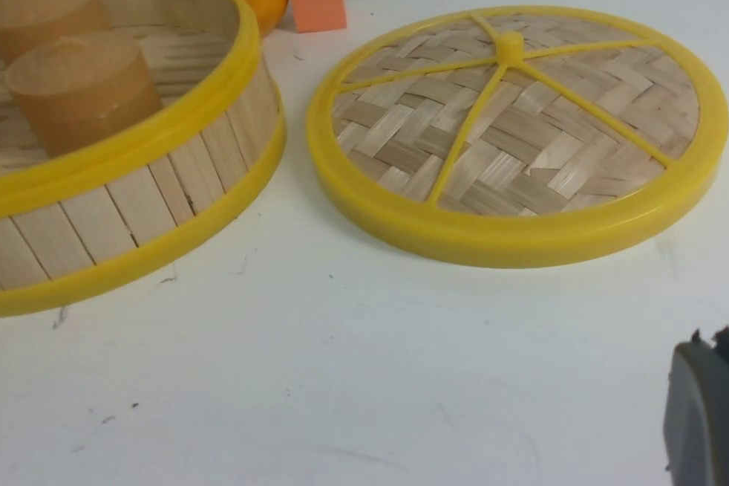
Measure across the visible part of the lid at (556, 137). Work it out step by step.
True size: about 20.6 cm
Edge pixels: (309, 137), (724, 137)
Apparent size = 724 - 309 = 415 px
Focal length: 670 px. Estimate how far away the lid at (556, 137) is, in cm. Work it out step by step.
Depth = focal length * true size / apparent size = 670 * 20.6 / 415 = 33.3 cm
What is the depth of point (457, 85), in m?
0.35
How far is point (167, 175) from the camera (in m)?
0.29
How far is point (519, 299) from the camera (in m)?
0.29
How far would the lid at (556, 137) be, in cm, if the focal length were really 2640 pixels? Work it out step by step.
Depth = focal length * true size / apparent size = 2640 * 20.6 / 415 = 131.0 cm
